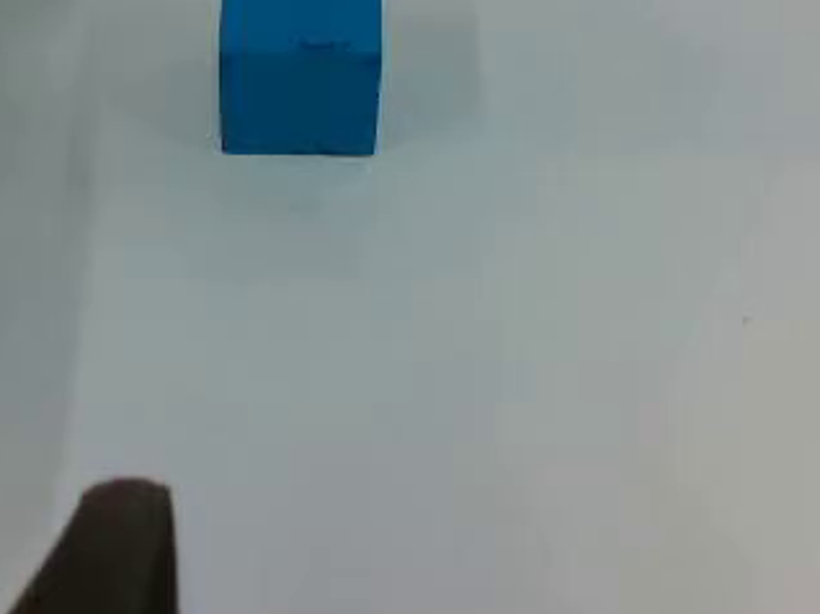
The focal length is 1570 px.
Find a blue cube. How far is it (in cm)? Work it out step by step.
Location: (302, 37)
Endpoints: (220, 47), (380, 47)
Size in the image = 380 - 220 = 160 px
Real size ≈ 4.7 cm
Distance = focal length · real size / size in the image = 1570 · 4.7 / 160 = 46.1 cm
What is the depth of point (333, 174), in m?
0.495
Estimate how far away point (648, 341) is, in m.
0.453
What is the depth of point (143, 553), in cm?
10.1
